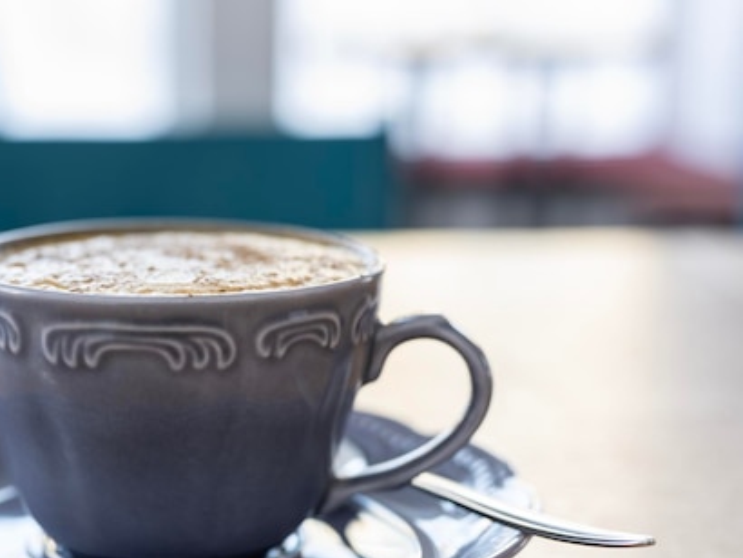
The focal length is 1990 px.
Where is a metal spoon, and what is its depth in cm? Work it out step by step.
Pixel: (524, 515)
Edge pixels: (410, 482), (653, 544)
Apparent span = √((653 − 410)² + (544 − 482)²) = 251 px
Real span ≈ 5.3 cm
Distance = focal length × real span / apparent span = 1990 × 5.3 / 251 = 42.0 cm
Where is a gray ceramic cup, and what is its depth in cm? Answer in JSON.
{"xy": [189, 404], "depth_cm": 40.2}
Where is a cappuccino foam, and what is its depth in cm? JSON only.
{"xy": [173, 263], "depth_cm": 44.5}
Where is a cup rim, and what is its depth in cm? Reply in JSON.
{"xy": [164, 223], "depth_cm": 48.8}
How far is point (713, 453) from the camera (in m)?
0.538
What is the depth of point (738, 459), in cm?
53.3
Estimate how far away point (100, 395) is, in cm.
40.2
